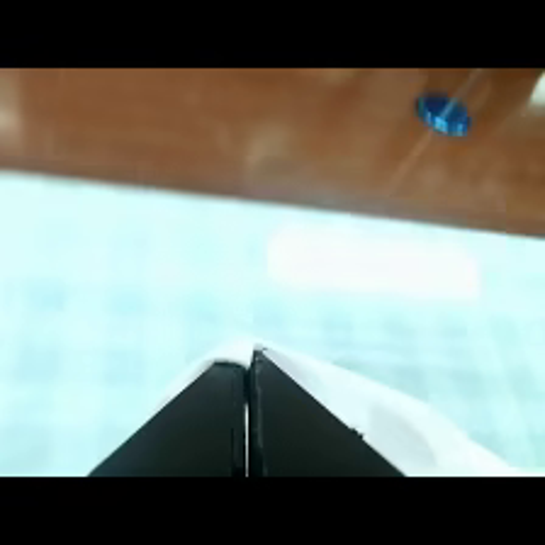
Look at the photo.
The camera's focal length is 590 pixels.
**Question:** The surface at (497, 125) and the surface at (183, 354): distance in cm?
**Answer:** 67.7

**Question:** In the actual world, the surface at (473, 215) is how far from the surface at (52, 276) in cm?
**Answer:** 55.9

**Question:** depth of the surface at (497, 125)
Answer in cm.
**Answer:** 94.4

